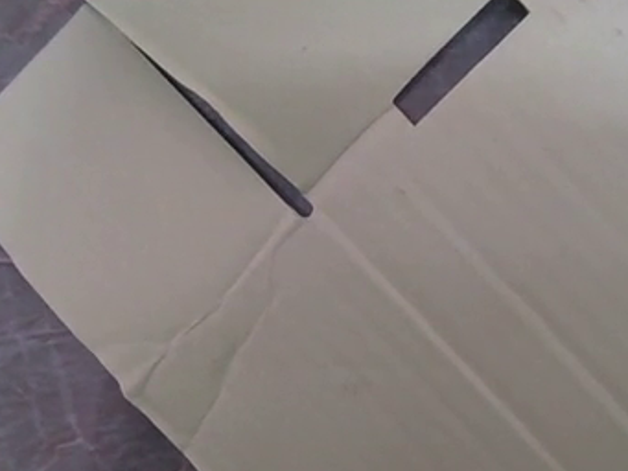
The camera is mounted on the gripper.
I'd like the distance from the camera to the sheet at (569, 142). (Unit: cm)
9.0 cm.
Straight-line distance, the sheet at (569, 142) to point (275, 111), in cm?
3.9 cm.
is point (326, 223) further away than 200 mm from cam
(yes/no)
No.
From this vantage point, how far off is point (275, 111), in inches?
3.9 in.
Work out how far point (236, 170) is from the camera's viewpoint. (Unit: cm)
10.0 cm.
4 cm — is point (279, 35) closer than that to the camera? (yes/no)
No.
